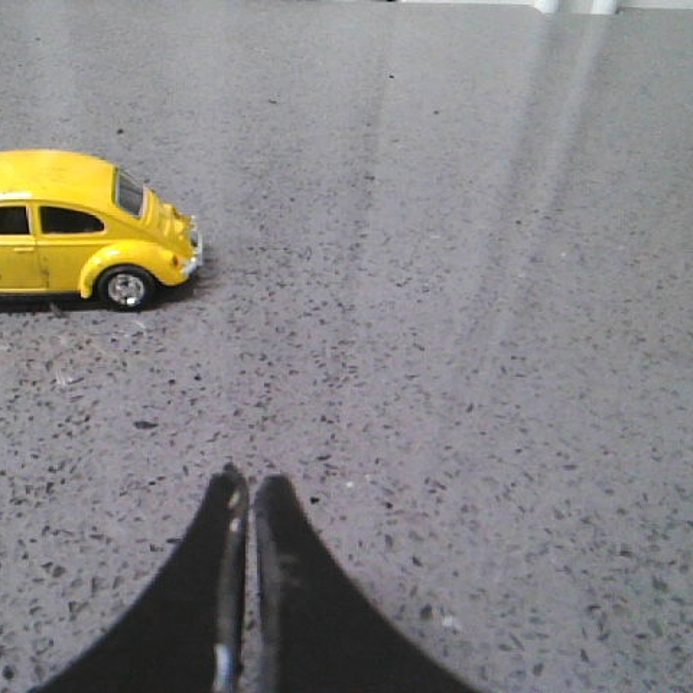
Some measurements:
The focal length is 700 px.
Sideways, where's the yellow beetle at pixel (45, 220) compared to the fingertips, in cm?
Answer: To line the gripper up with the yellow beetle at pixel (45, 220), it needs to move 6.1 centimetres to the left.
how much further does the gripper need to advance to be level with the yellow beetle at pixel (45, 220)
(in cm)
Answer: Projected onto the approach axis, the distance from the fingertips to the yellow beetle at pixel (45, 220) comes to 11.5 centimetres.
